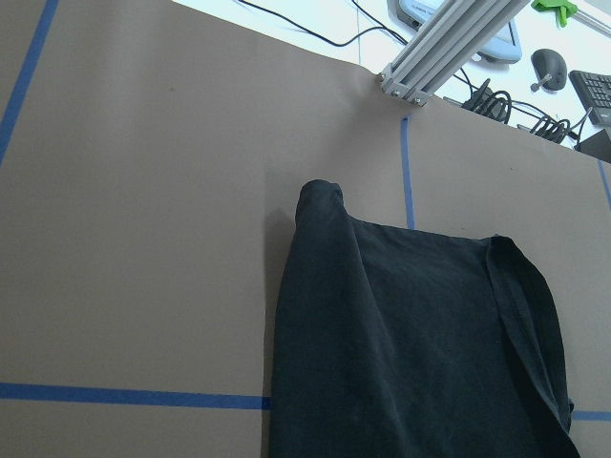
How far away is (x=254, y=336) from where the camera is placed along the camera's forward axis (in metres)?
0.380

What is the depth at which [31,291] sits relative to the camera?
0.322 m

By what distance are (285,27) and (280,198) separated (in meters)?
0.381

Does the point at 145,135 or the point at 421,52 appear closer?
the point at 145,135

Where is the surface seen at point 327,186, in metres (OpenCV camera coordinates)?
(0.020, -0.042, 0.409)

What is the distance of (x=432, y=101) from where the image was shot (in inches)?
23.74

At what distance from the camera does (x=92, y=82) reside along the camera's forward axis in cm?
40.4

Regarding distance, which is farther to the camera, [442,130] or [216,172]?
[442,130]

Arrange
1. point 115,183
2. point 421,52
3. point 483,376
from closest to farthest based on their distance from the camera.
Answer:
point 115,183 → point 483,376 → point 421,52

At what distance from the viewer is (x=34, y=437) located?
0.291 metres

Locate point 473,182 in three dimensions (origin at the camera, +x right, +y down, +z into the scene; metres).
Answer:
(0.218, -0.064, 0.580)

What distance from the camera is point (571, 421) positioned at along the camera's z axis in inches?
19.32

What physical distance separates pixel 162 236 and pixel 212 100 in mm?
158

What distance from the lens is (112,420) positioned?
1.029 feet

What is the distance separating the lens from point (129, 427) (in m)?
0.316

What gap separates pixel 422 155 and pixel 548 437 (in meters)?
0.342

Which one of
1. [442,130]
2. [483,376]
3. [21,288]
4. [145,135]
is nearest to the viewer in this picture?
[21,288]

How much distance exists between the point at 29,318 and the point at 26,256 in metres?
0.047

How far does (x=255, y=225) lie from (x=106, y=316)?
0.151 metres

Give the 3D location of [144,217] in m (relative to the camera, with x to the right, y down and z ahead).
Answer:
(-0.137, -0.012, 0.378)

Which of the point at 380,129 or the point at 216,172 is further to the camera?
the point at 380,129

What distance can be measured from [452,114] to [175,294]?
0.450 meters

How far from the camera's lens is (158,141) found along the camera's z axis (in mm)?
410
